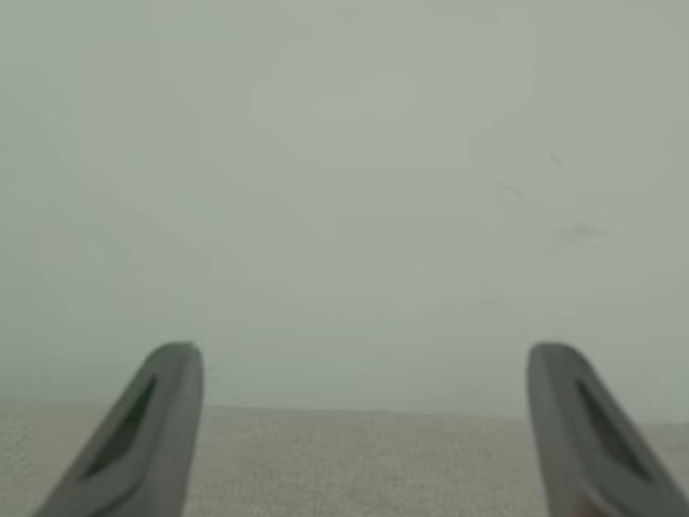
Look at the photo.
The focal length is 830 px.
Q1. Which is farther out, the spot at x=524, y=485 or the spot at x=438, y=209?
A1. the spot at x=438, y=209

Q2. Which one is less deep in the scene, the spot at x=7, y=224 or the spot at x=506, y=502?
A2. the spot at x=506, y=502

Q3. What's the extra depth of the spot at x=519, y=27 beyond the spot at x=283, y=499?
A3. roughly 0.182 m

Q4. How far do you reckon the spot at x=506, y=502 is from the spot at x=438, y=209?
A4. roughly 0.265 m

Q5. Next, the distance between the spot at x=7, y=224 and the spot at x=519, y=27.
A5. roughly 0.393 m

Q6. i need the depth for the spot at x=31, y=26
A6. roughly 0.574 m

